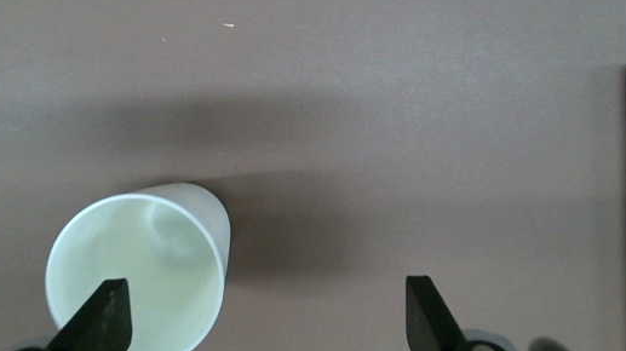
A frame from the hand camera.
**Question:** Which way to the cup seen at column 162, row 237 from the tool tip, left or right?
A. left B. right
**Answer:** A. left

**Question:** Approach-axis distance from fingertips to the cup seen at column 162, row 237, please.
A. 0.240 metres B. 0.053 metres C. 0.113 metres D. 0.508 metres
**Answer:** C. 0.113 metres

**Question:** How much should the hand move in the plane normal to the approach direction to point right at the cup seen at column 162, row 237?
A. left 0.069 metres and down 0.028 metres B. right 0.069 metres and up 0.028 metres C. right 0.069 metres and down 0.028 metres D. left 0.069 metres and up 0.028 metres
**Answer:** A. left 0.069 metres and down 0.028 metres

